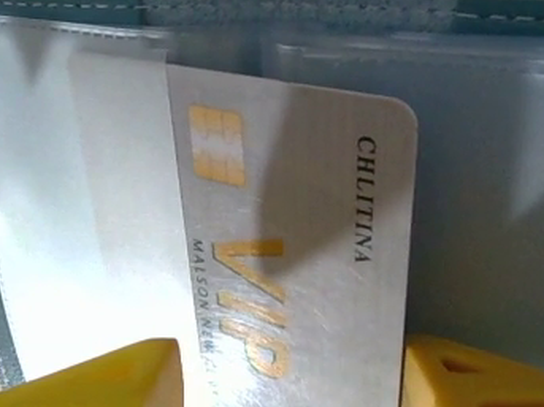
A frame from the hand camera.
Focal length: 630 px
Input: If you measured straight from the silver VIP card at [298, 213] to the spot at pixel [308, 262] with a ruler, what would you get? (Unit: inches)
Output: Looks like 0.3in.
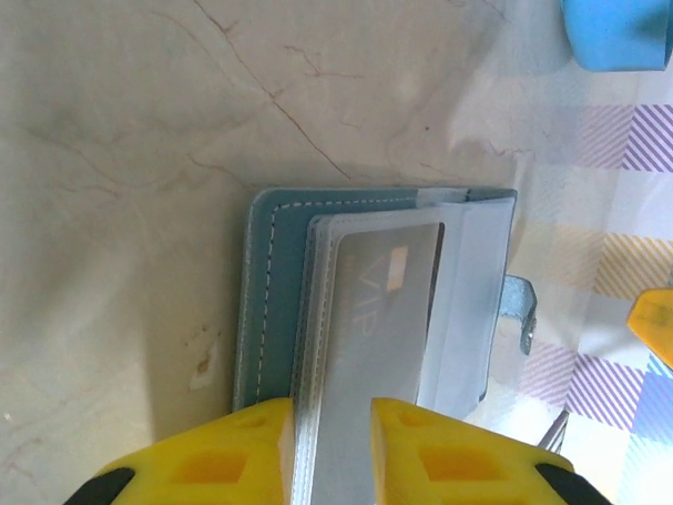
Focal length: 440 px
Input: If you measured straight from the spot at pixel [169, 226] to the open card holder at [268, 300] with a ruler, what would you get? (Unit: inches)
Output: Looks like 0.9in.
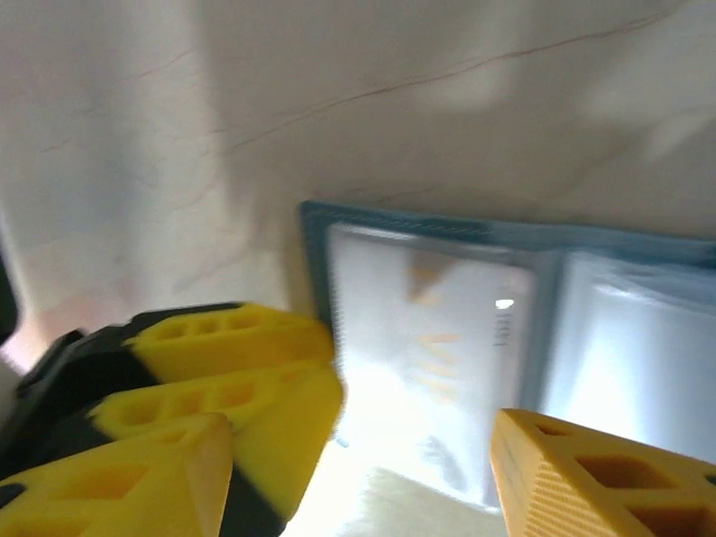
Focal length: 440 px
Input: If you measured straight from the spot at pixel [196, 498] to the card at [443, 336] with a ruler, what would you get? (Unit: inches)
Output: Looks like 2.8in.
